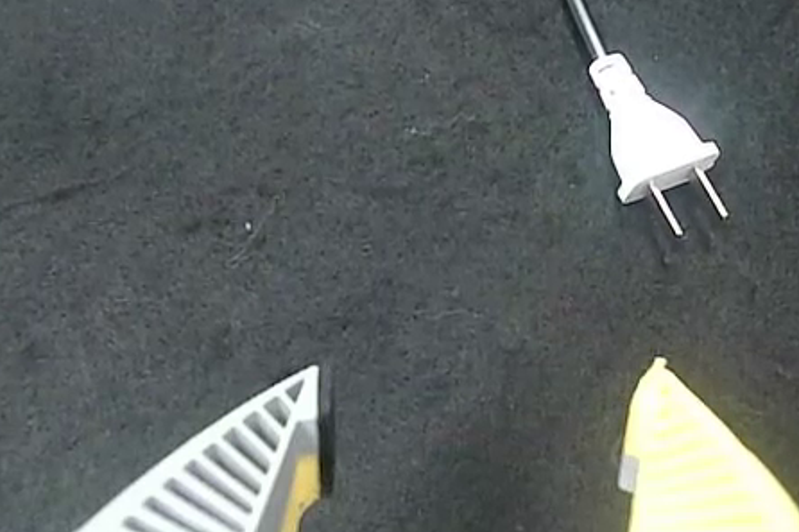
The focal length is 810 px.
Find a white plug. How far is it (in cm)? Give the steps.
Location: (661, 154)
Endpoints: (612, 153), (695, 133)
Span in pixels = √((695 − 612)² + (153 − 133)²) = 85 px
Physical span ≈ 2.0 cm
Distance from the camera = focal length × physical span ÷ span in pixels = 810 × 2.0 ÷ 85 = 19.1 cm
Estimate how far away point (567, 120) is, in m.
0.214
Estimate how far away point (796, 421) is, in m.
0.193
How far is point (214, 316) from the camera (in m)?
0.193
